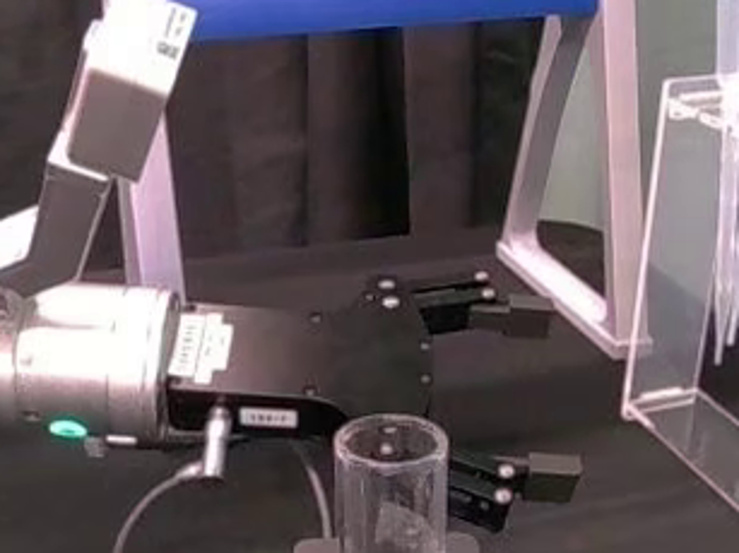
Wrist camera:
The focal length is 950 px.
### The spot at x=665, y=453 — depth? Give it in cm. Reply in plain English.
50.8cm from the camera.

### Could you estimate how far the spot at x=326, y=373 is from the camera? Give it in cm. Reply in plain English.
Somewhere near 34.8cm.

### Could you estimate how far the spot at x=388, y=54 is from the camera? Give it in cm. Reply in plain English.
Roughly 100.1cm from the viewpoint.

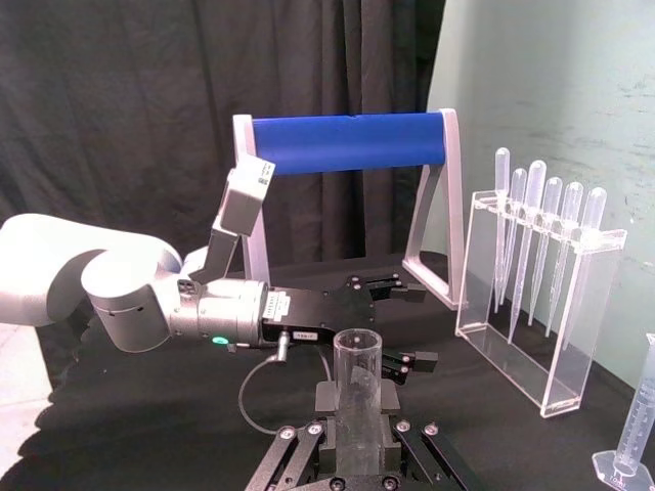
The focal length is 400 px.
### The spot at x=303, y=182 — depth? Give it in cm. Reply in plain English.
107.5cm from the camera.

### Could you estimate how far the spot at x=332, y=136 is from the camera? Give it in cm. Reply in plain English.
Somewhere near 50.9cm.

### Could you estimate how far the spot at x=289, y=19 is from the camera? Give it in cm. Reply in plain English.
Roughly 100.0cm from the viewpoint.

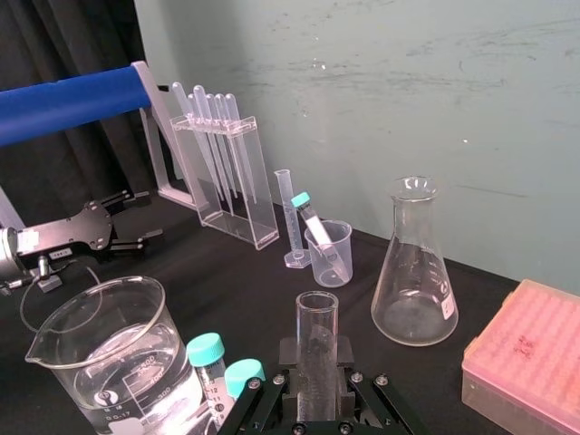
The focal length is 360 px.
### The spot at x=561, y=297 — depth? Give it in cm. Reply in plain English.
29.7cm from the camera.

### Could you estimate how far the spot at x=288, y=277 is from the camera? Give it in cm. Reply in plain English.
Somewhere near 47.0cm.

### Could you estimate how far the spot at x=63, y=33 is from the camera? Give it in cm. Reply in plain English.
Roughly 79.4cm from the viewpoint.

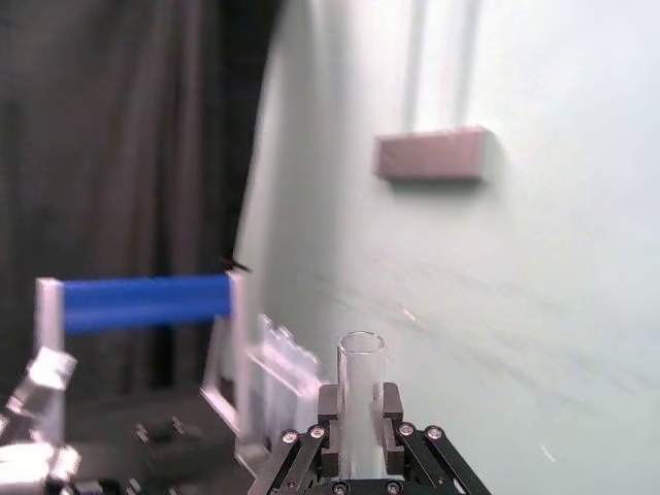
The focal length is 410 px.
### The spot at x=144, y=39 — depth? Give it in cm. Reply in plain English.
114.0cm from the camera.

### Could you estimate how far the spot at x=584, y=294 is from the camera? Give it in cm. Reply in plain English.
Somewhere near 62.5cm.

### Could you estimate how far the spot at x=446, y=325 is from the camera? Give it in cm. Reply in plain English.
Roughly 85.5cm from the viewpoint.

